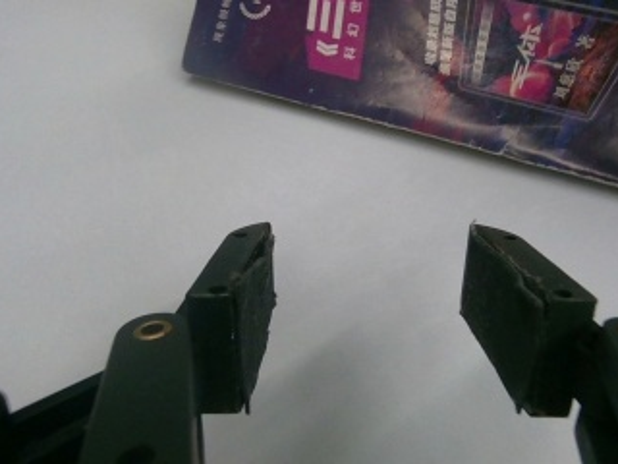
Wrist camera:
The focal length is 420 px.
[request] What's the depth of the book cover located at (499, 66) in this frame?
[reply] Approximately 16.8 centimeters
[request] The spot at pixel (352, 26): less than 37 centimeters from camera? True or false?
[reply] True
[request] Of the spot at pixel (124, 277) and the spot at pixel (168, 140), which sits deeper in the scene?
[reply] The spot at pixel (168, 140)
